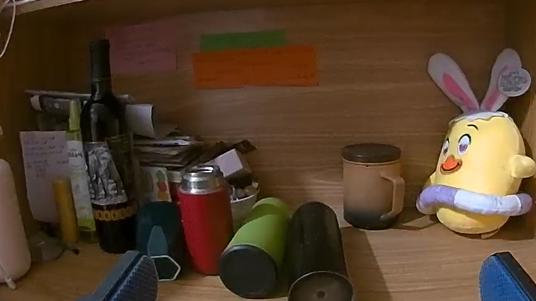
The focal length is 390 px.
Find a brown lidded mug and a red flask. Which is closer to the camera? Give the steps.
Brown lidded mug: at (374, 184), depth ≈ 54.2 cm
Red flask: at (205, 224), depth ≈ 42.3 cm
Depths: 42.3 < 54.2
Closer to the camera: red flask
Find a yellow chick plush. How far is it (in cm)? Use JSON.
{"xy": [480, 181], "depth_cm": 47.1}
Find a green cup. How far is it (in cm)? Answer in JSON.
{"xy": [258, 245], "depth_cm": 38.9}
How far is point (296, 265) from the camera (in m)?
0.364
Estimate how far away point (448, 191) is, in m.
0.476
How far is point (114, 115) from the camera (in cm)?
46.0
